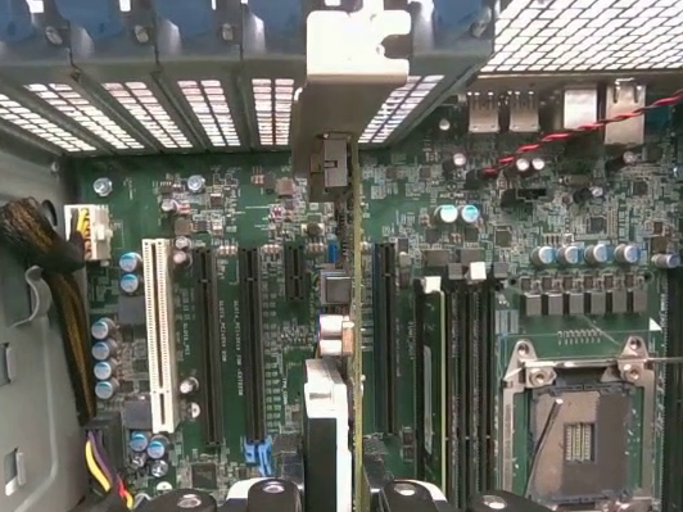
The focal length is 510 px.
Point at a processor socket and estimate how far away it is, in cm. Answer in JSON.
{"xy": [577, 426], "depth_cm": 24.4}
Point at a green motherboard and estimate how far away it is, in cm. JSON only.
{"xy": [224, 212], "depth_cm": 23.1}
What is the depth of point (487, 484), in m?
0.24
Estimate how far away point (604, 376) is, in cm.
24.3
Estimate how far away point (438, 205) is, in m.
0.23
